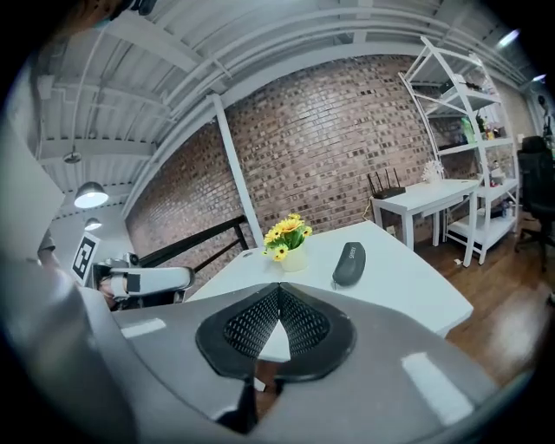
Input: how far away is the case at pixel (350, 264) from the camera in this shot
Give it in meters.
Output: 0.28
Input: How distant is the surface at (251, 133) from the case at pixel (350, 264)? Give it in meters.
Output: 1.54
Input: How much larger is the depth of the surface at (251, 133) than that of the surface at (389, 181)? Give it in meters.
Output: 0.27
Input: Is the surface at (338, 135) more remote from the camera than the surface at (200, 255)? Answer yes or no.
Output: no
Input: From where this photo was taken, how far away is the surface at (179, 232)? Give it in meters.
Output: 1.99
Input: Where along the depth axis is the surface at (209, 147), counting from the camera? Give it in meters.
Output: 1.47
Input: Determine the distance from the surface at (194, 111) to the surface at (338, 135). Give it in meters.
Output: 1.77
